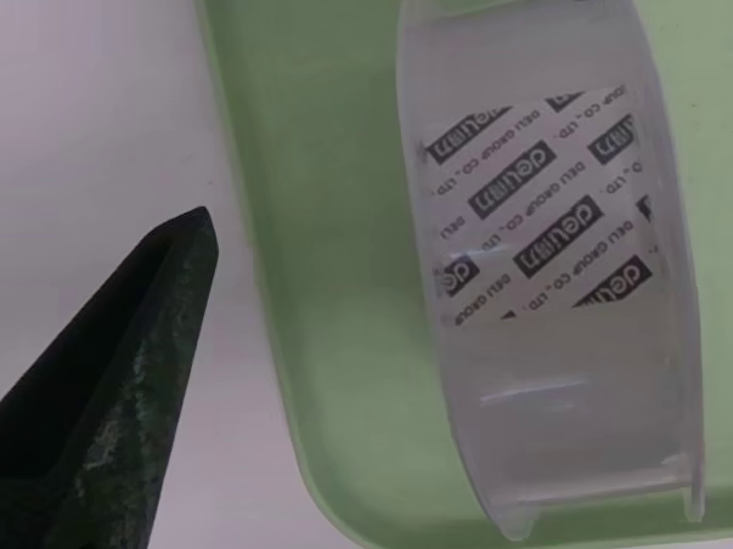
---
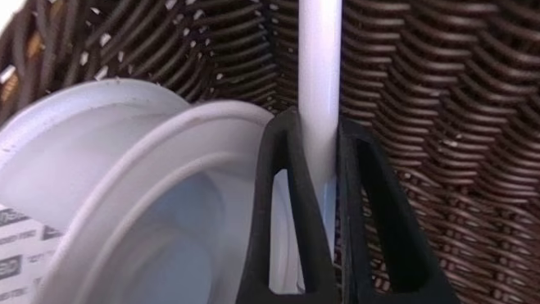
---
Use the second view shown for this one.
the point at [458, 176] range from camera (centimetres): 19
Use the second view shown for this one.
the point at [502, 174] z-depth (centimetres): 18
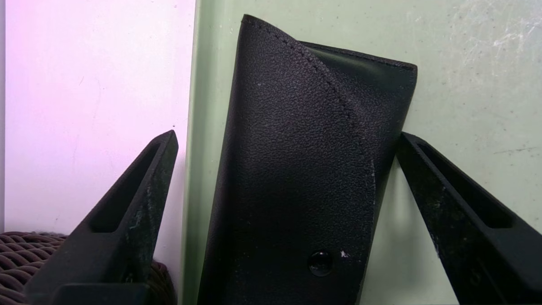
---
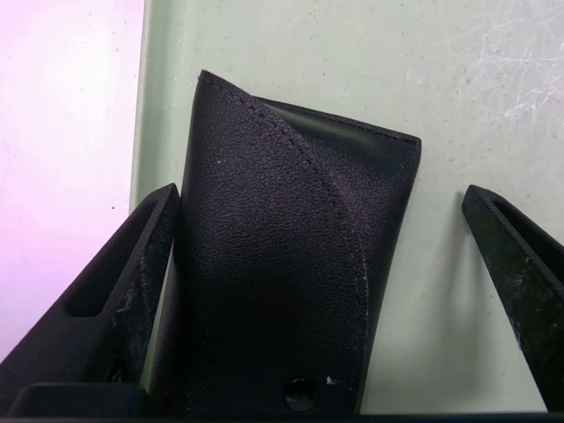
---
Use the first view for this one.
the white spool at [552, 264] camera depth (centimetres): 11
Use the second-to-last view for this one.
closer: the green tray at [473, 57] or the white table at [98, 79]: green tray
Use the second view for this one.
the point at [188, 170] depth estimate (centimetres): 11
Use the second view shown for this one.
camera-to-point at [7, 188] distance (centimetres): 10
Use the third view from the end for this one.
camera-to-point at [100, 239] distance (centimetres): 10
